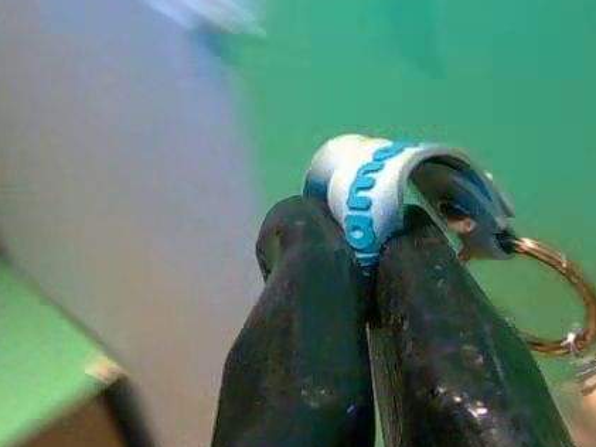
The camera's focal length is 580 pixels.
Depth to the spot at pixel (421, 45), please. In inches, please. 8.3 in
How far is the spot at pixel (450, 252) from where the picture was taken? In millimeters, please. 78 mm
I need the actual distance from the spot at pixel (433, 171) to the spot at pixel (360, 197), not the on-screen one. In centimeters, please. 1.8 cm
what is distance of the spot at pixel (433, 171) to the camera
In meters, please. 0.096 m
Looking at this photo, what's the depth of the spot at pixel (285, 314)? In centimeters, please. 6.7 cm
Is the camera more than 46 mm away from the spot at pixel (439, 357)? Yes
